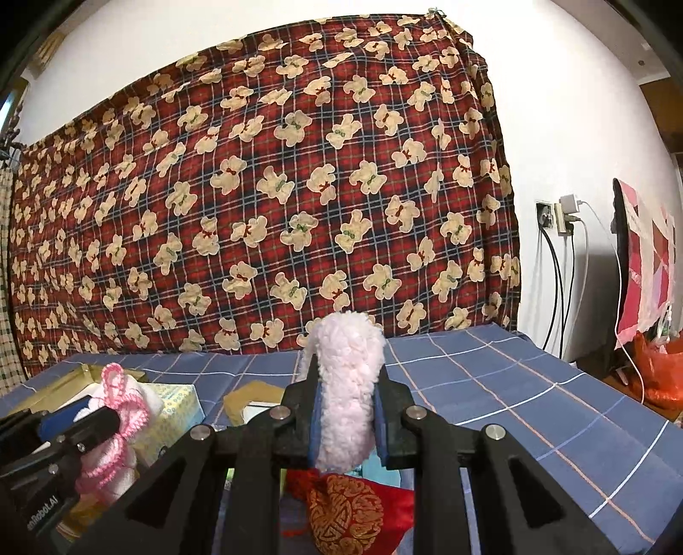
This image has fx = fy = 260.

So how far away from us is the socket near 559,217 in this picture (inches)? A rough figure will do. 21 inches
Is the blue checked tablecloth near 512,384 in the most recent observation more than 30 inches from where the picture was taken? nope
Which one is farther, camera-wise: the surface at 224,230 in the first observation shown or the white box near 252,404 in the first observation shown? the surface at 224,230 in the first observation shown
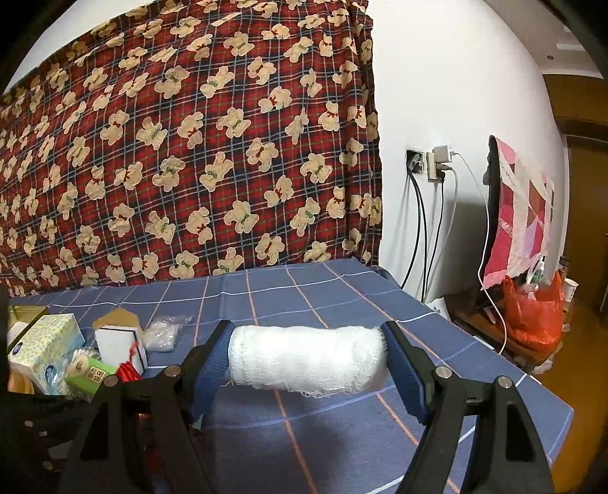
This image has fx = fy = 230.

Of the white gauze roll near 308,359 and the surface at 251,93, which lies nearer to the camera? the white gauze roll near 308,359
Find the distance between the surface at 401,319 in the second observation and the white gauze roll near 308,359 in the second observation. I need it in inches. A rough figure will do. 10 inches
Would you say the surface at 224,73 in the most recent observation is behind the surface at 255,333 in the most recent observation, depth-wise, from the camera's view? yep
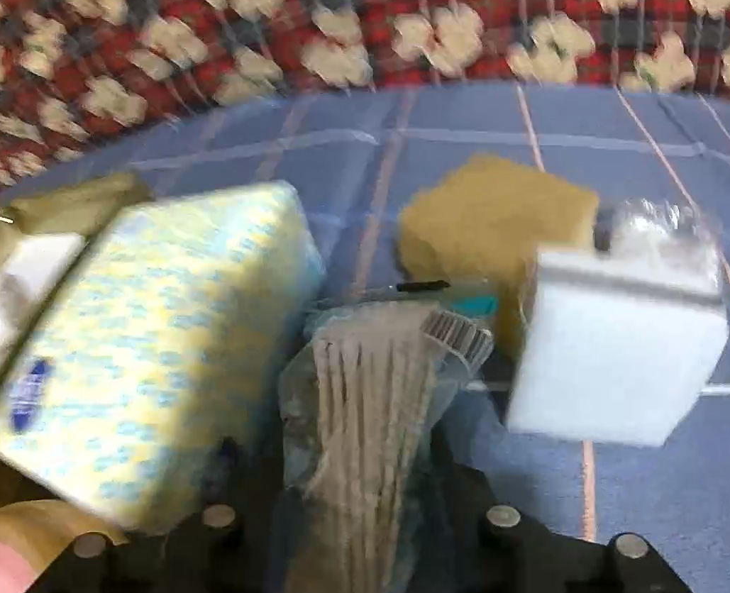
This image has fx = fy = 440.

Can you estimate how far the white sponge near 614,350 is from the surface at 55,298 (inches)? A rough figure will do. 8 inches
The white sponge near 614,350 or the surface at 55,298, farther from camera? the surface at 55,298
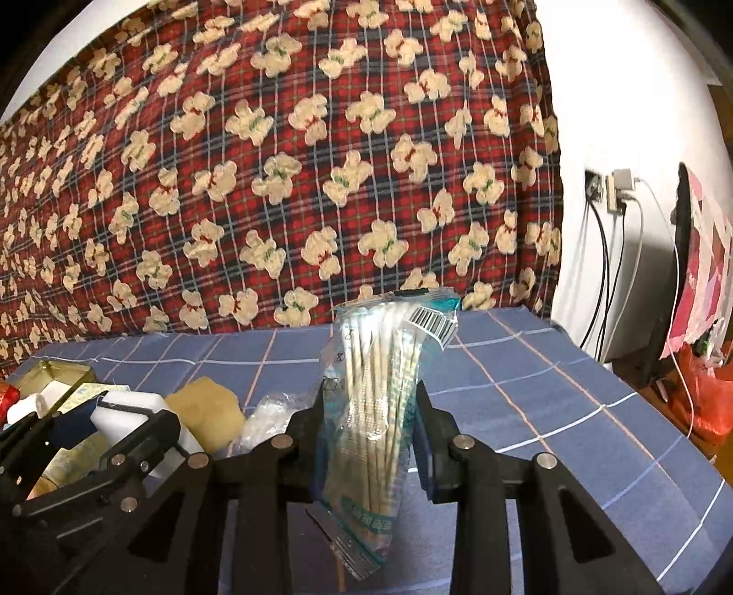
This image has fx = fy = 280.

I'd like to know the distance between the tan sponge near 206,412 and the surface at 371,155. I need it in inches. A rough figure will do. 15 inches
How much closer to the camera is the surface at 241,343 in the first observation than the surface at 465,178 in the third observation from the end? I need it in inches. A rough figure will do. 5 inches
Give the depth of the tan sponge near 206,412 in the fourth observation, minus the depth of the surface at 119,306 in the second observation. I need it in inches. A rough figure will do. -6 inches
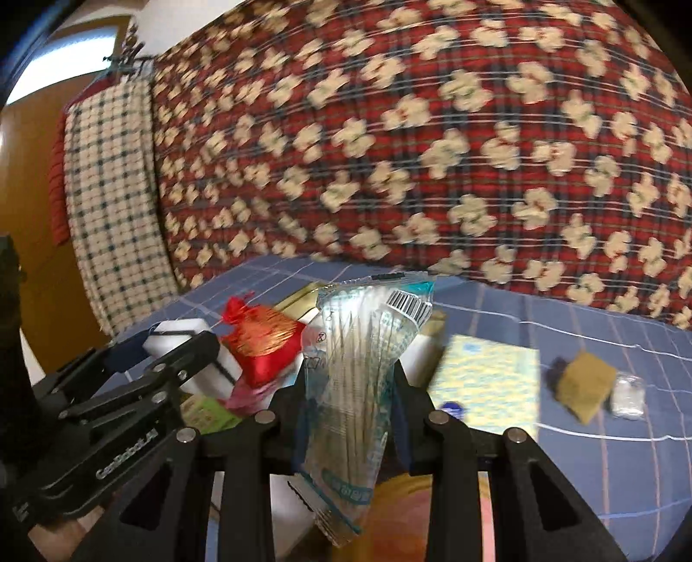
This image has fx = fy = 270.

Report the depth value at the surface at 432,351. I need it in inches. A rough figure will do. 9 inches
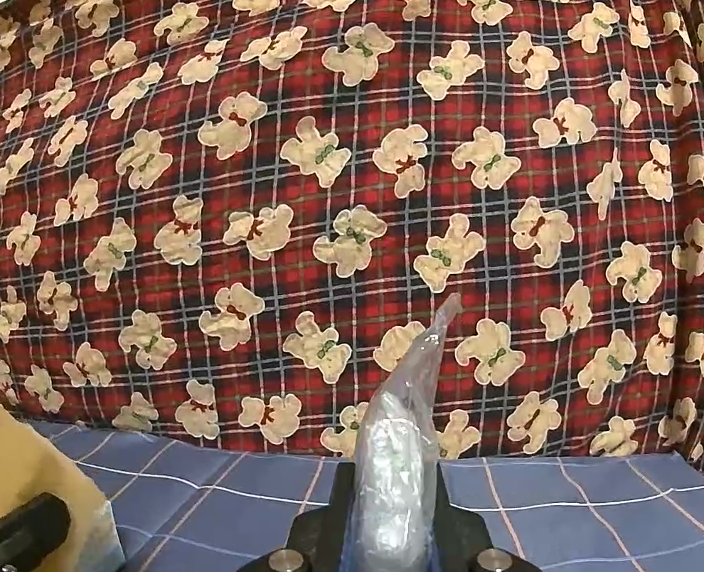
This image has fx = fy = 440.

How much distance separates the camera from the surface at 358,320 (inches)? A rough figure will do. 18 inches
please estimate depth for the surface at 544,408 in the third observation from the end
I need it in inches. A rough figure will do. 9 inches
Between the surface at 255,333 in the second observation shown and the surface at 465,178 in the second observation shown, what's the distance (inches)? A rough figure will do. 34 inches
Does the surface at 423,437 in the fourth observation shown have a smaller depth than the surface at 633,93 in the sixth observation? yep
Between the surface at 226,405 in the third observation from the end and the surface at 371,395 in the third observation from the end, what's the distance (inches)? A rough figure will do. 7 inches
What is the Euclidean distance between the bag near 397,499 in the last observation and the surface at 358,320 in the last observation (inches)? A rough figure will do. 15 inches
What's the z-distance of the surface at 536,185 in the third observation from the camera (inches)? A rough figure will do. 6 inches
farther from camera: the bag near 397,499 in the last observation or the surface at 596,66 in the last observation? the surface at 596,66 in the last observation
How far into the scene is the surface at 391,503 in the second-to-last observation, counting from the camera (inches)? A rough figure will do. 4 inches
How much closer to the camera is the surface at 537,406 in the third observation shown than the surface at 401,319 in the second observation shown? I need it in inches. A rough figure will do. 8 inches
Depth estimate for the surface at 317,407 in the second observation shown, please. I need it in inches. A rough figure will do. 7 inches
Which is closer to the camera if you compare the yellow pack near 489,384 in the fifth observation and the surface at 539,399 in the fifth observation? the yellow pack near 489,384 in the fifth observation
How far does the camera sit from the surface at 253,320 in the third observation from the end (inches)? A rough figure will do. 17 inches
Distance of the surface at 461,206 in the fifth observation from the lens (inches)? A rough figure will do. 15 inches
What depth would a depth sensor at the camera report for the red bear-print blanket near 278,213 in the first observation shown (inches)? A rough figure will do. 18 inches
